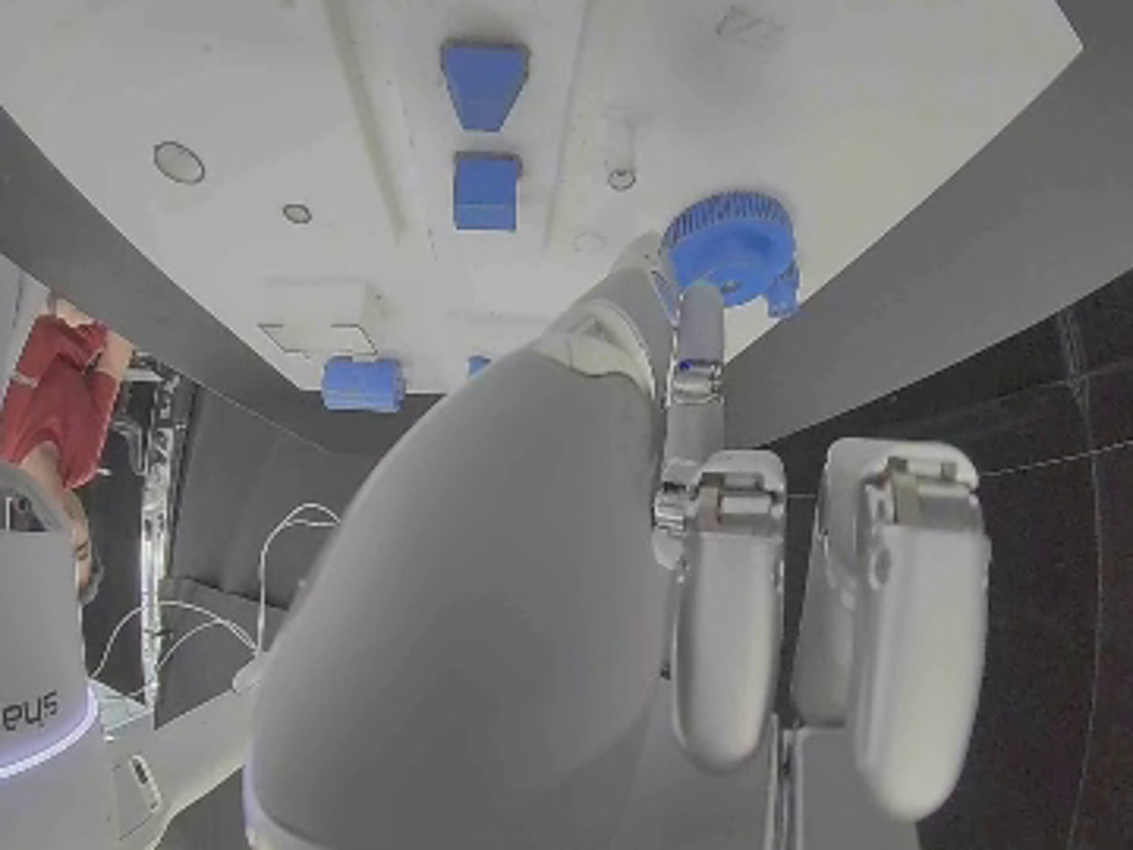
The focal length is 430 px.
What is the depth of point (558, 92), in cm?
11.1
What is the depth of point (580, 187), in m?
0.159
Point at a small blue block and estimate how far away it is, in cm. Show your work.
Location: (486, 83)
Endpoints: (484, 45), (484, 130)
Size in pixels = 130 - 45 = 85 px
Actual size: about 2.0 cm
Distance from the camera = focal length * actual size / size in pixels = 430 * 2.0 / 85 = 10.1 cm
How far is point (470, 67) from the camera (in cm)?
9.5
